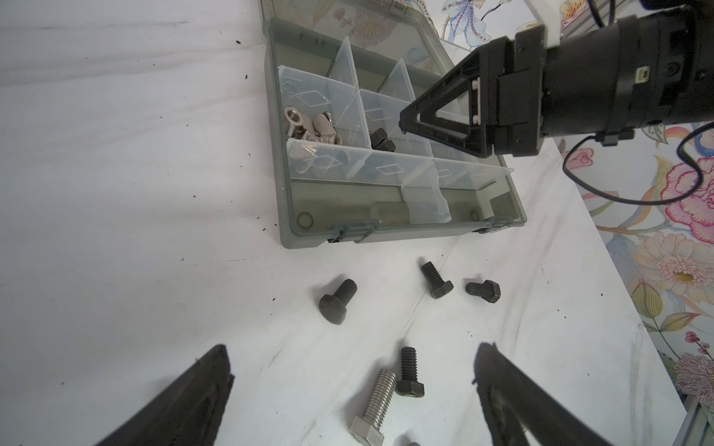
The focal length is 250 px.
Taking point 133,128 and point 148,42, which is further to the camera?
point 148,42

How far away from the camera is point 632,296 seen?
1.746 feet

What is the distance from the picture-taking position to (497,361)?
0.082 m

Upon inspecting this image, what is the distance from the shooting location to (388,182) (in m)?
0.278

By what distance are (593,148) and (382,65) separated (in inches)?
23.25

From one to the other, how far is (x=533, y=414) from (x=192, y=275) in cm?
19.6

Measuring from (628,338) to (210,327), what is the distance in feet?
2.087

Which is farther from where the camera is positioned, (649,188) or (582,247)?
(649,188)

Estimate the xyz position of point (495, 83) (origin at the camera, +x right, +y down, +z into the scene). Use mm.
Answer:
(88, -77, 155)

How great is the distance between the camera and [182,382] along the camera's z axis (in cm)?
7.4

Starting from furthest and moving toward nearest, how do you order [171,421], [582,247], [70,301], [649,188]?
[649,188]
[582,247]
[70,301]
[171,421]

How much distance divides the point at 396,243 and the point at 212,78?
235 millimetres

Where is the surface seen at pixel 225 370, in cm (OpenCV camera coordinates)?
(-4.7, 5.3, 9.3)

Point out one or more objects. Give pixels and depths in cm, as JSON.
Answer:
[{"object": "black screws", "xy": [409, 372], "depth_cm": 21.1}, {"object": "silver bolts", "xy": [376, 401], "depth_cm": 19.1}]

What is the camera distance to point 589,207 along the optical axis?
585 millimetres

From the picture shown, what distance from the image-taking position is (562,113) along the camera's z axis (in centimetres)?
15.2

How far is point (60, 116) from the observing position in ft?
0.567

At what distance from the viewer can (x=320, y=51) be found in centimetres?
26.5
